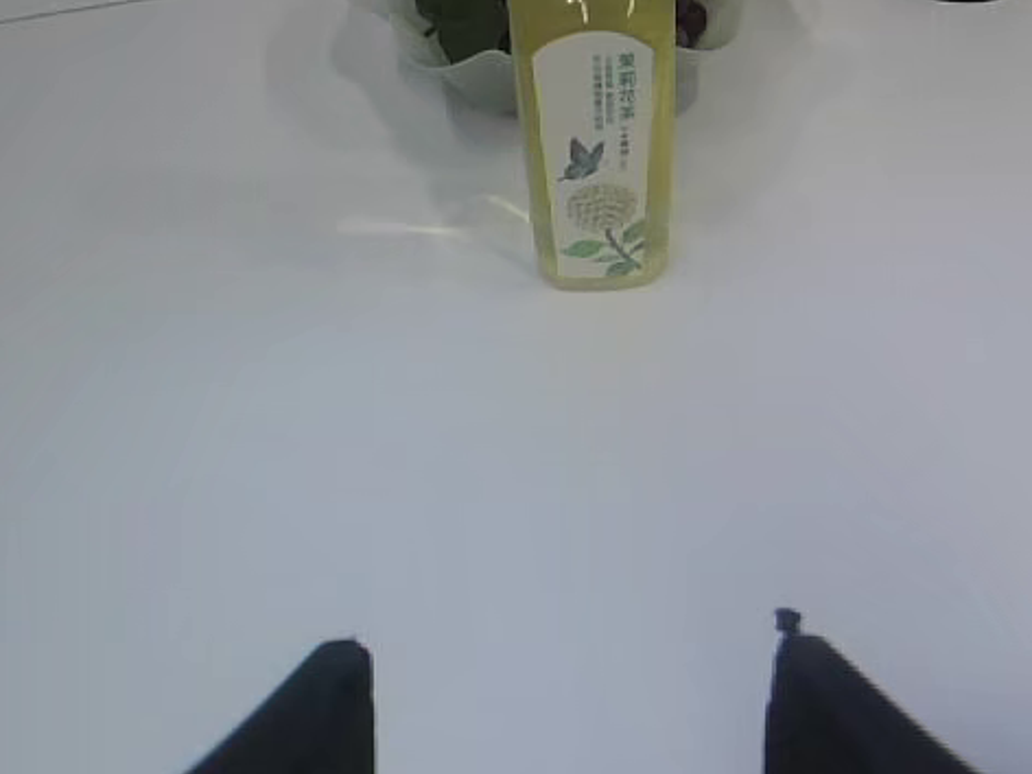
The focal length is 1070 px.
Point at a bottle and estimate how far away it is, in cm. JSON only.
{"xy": [587, 3], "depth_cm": 37.6}
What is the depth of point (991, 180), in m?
0.51
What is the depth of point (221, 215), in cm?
53.3
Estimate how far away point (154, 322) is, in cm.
48.9
